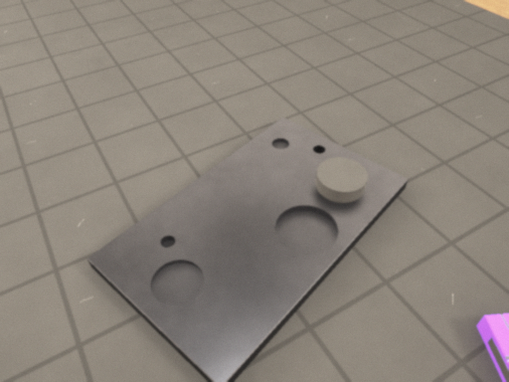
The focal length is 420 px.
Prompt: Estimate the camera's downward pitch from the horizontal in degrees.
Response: 46 deg.

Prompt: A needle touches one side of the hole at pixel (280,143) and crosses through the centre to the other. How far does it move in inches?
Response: 0.6 inches.

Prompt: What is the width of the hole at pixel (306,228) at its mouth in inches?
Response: 1.7 inches.

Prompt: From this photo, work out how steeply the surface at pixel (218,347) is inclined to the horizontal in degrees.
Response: 0 deg.

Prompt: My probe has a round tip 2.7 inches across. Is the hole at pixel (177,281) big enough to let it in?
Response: No.

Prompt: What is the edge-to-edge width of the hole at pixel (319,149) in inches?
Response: 0.4 inches.

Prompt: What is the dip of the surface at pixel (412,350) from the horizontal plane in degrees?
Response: 0 deg.

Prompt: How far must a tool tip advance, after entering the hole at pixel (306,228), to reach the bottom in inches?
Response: 0.2 inches.

